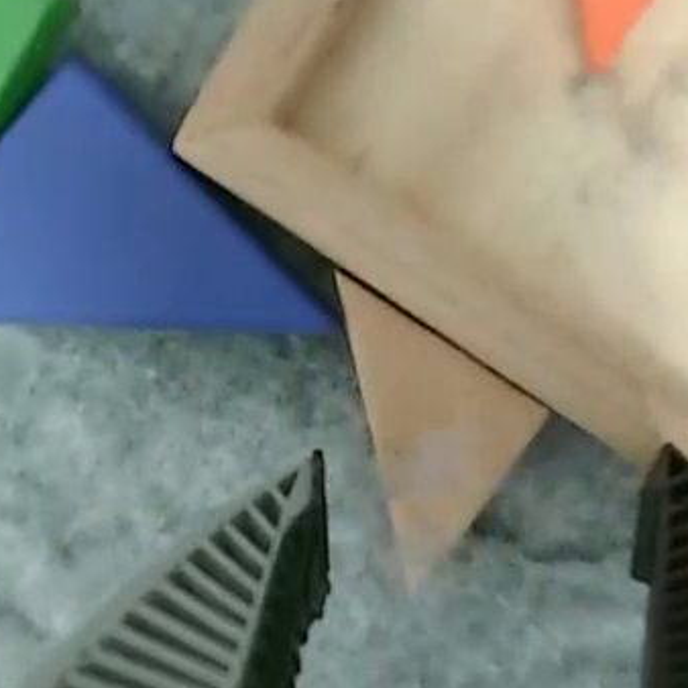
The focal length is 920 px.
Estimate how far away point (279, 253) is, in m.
0.129
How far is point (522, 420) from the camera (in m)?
0.127
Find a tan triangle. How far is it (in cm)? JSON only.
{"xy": [452, 426], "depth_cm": 12.7}
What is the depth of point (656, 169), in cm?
12.1
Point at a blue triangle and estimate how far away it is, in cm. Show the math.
Pixel: (82, 224)
Endpoints: (96, 325), (104, 83)
Apparent size = sqrt((104 - 96)^2 + (325 - 83)^2) = 242 px
Physical size: about 3.2 cm
Distance from the camera = focal length * physical size / apparent size = 920 * 3.2 / 242 = 12.2 cm
